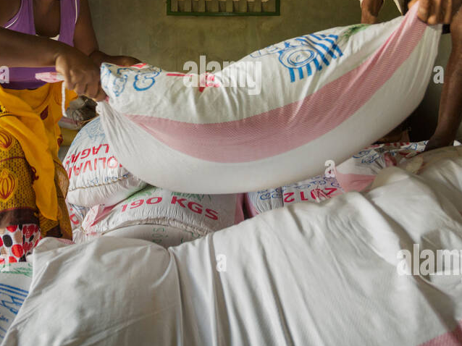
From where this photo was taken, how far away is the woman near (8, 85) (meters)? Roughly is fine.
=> 1.58
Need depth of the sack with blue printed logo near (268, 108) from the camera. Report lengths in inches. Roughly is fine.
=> 46
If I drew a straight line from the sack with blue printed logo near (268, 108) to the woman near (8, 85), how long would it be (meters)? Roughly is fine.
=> 0.81
